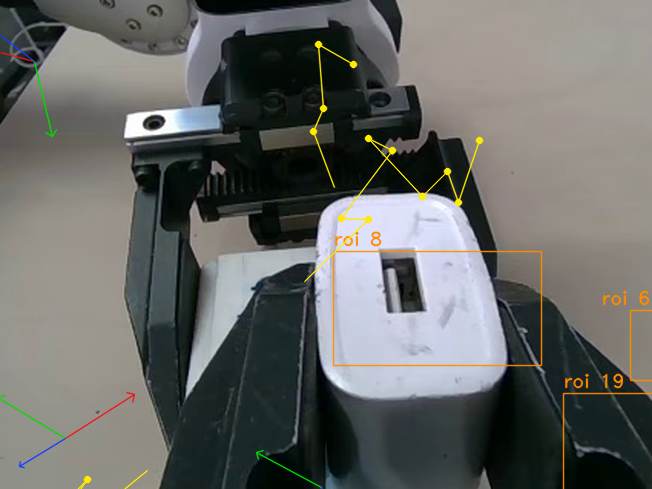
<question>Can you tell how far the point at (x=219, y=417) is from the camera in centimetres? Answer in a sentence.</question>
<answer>The photo places the point at (x=219, y=417) at a depth of 6.3cm.</answer>
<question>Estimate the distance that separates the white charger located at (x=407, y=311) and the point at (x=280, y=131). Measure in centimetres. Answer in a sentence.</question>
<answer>distance from the white charger located at (x=407, y=311) to the point at (x=280, y=131) is roughly 7.9cm</answer>
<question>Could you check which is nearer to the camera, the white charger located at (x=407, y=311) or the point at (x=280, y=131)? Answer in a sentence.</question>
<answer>Of the white charger located at (x=407, y=311) and the point at (x=280, y=131), the lower depth value goes to the white charger located at (x=407, y=311).</answer>
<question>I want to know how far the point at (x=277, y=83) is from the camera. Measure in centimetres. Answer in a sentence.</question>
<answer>Measured from the camera, the point at (x=277, y=83) is 14.9cm away.</answer>
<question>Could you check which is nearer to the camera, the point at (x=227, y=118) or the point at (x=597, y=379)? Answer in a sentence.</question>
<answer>Of the two, the point at (x=227, y=118) and the point at (x=597, y=379), the one nearest the camera is the point at (x=597, y=379).</answer>
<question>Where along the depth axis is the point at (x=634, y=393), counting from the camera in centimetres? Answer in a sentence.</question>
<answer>The point at (x=634, y=393) sits 6.5cm from the camera.</answer>
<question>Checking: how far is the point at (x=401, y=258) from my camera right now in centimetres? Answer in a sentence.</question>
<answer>From the lens, the point at (x=401, y=258) is about 8.3cm away.</answer>
